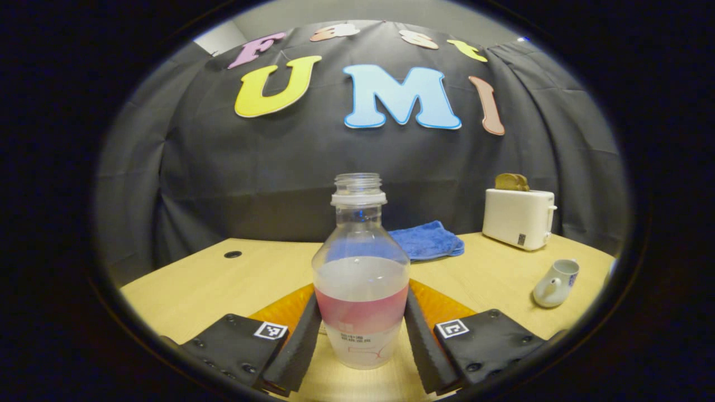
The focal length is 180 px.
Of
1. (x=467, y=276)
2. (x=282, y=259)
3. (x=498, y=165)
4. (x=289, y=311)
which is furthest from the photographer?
(x=498, y=165)

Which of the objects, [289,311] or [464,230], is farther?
[464,230]

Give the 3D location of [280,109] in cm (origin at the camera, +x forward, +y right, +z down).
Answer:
(49.5, -26.5, -37.1)

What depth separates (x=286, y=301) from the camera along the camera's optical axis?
100mm

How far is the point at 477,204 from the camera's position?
1.735 ft

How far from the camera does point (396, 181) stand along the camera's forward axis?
1.697ft

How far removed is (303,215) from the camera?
553 mm

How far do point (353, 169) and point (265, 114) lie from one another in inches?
15.68

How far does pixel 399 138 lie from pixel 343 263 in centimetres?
49.9

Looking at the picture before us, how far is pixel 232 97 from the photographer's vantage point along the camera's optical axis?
481mm

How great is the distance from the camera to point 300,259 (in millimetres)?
441

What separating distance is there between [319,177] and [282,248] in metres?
0.284

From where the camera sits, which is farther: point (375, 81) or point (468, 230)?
point (468, 230)

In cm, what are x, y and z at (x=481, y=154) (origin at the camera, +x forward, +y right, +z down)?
(50.2, 44.7, -20.3)

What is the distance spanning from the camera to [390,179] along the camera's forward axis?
1.694ft

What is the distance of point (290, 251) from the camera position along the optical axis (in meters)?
0.504

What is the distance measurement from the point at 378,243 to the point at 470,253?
1.393 feet

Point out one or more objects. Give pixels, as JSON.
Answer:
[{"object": "teapot", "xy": [554, 283]}, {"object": "capless water bottle", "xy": [360, 290]}]
